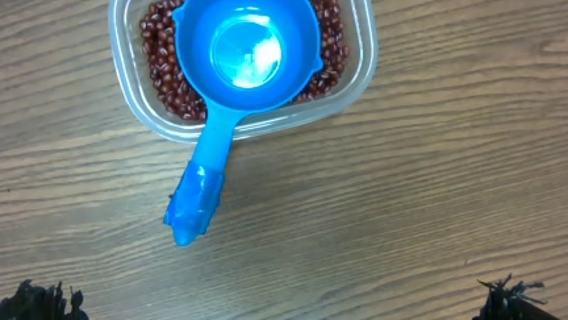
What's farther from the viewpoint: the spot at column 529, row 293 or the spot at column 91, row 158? The spot at column 529, row 293 is the more distant one.
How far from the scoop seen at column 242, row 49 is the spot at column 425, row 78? Close to 152mm.
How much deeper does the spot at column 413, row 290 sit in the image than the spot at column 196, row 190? Roughly 108mm.
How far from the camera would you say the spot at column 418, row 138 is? The spot at column 418, row 138 sits about 351mm away.
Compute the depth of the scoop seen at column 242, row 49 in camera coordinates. I'd say 298mm.
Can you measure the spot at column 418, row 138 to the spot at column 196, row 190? Looks like 193mm.
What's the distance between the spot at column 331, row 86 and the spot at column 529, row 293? Around 265mm, point to point.
